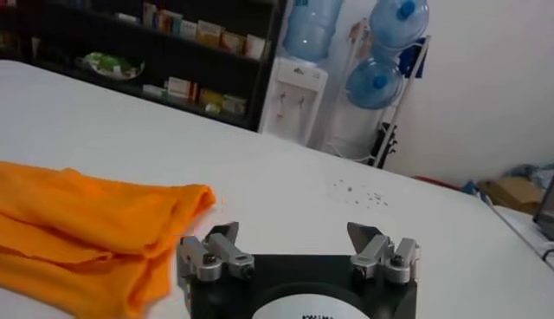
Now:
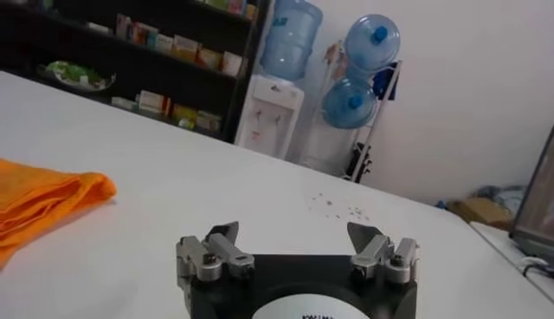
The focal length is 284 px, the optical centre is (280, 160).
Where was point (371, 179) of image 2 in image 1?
[397, 159]
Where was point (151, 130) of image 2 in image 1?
[183, 123]
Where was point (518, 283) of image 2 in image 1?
[535, 267]
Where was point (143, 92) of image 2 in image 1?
[171, 78]
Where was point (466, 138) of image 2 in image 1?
[500, 114]
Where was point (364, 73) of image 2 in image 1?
[390, 51]
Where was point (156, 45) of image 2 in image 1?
[181, 32]
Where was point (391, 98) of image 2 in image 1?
[418, 76]
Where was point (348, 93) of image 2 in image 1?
[373, 72]
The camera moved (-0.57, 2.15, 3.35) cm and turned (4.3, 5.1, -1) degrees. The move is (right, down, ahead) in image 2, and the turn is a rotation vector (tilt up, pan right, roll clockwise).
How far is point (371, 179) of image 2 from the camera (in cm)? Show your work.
In image 1: (397, 159)
Lens distortion: small
Corrected for the turn = (397, 159) rotated by (-4.3, -5.1, 1) degrees = (368, 182)
Shift in x = 368 - 371 = -3 px, too small to triangulate
Depth by eye ~ 207.4 cm
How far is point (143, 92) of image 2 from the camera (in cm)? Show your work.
In image 1: (171, 78)
Lens distortion: small
Corrected for the turn = (171, 78) rotated by (-4.3, -5.1, 1) degrees = (145, 96)
Shift in y = 96 - 92 = 4 px, too small to triangulate
Depth by eye ~ 178.2 cm
